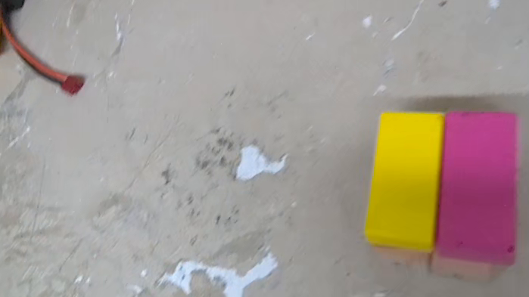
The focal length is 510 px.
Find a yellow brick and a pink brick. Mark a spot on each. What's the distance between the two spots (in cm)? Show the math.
Yellow brick: at (410, 133), depth ≈ 23.5 cm
Pink brick: at (480, 136), depth ≈ 22.2 cm
Gap across the image ≈ 2.6 cm
Depth gap = 23.5 - 22.2 = 1.3 cm
Straight-line distance = sqrt(gap across the image^2 + depth gap^2) = sqrt(2.6^2 + 1.3^2) = 2.9 cm
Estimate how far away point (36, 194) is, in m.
0.362
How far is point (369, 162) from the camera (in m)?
0.283
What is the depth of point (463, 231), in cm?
20.9
